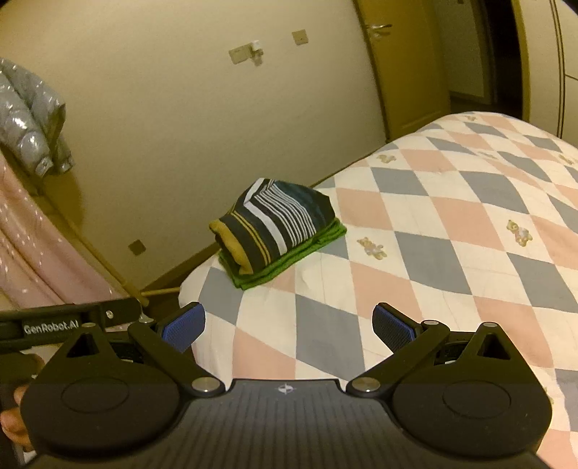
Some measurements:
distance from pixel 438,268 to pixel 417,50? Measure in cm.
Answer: That's roughly 194.9 centimeters.
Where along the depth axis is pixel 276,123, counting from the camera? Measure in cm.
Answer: It's roughly 152.0 centimeters from the lens.
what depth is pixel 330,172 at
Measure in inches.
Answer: 74.0 inches from the camera.
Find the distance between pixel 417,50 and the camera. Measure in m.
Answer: That's 1.496 meters.
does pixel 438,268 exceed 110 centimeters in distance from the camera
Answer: no
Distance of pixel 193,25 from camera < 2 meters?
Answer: yes
